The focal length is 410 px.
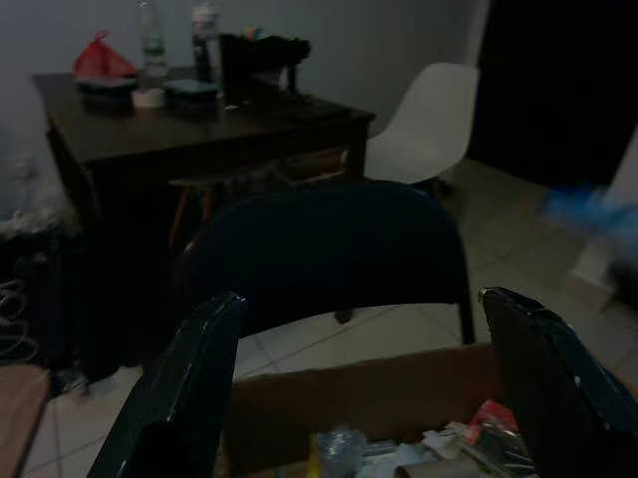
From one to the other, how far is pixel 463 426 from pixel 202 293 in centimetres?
39.0

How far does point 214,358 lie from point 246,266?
45.3 cm

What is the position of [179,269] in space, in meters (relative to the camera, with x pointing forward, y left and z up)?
(0.508, 0.179, -0.035)

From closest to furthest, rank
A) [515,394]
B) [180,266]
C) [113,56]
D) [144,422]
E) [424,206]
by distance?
[144,422] < [515,394] < [180,266] < [424,206] < [113,56]

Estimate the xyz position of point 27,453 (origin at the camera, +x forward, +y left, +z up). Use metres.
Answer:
(0.253, 0.182, -0.130)

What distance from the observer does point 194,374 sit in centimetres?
7.5

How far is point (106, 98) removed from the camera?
110.8 centimetres

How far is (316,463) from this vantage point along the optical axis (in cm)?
49.1

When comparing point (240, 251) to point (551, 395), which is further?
point (240, 251)

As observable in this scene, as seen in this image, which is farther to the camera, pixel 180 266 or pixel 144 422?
pixel 180 266

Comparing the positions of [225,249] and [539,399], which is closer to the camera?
[539,399]

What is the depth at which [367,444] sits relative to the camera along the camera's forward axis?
54.8 centimetres

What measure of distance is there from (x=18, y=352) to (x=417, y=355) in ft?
3.976

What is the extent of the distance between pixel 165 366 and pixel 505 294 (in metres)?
0.080

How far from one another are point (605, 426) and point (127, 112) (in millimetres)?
1137

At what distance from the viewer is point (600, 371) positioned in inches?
2.84

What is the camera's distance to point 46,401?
0.924 ft

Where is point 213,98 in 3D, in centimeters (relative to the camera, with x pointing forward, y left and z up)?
(111.8, 30.2, 38.9)

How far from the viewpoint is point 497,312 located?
0.335 ft

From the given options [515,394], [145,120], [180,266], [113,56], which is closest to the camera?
[515,394]

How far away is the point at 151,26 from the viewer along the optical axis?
4.502ft

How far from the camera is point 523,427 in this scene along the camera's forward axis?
8.8 cm

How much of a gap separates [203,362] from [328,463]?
1.555 feet
